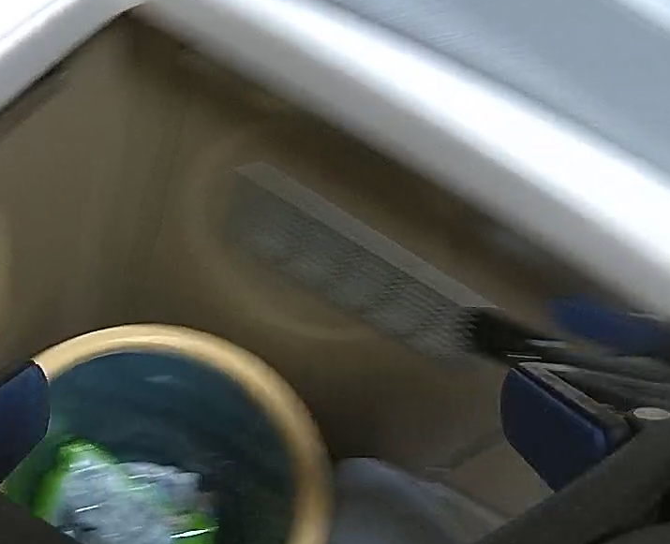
point (275, 123) vs point (274, 420), which is further away point (274, 420)
Camera-to-point (272, 260) range (centimetres)? 54.9
Which sits further from the lens, point (427, 101) or point (236, 253)? point (236, 253)
If I'm looking through this camera, how far away is point (212, 435) (centimetres)? 68.7
From the camera, how far is point (247, 386) (centimetres)? 61.8
